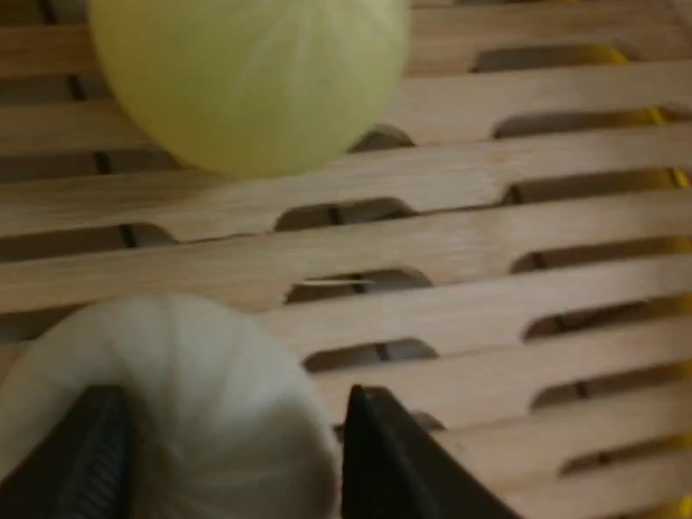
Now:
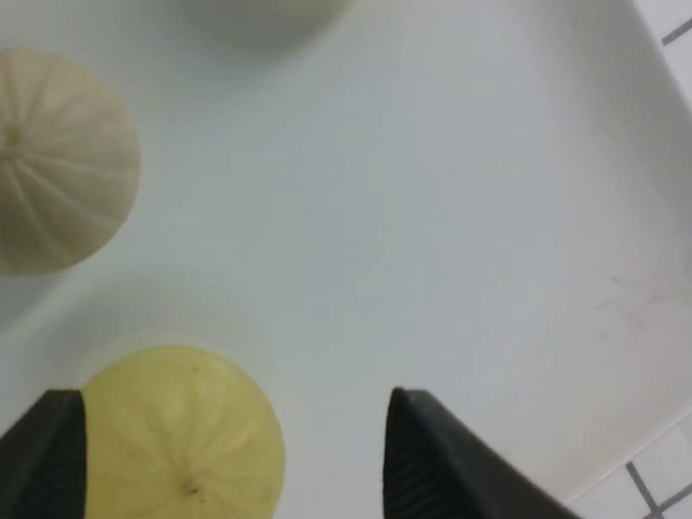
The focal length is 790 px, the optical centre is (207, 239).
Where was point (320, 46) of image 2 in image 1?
out of view
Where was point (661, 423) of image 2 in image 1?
out of view
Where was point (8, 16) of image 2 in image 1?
out of view
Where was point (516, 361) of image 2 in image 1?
out of view
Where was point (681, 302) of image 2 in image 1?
out of view
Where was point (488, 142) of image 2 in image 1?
out of view
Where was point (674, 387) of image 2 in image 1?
out of view
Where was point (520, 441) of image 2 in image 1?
out of view
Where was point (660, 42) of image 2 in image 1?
out of view
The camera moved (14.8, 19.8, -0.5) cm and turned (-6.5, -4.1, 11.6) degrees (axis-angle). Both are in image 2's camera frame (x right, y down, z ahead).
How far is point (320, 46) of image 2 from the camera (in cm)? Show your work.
Same point in image 1: out of view, so can't triangulate
Depth by eye ≈ 21.4 cm
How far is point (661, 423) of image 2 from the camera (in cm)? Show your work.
Same point in image 1: out of view, so can't triangulate
Depth by eye ≈ 22.9 cm
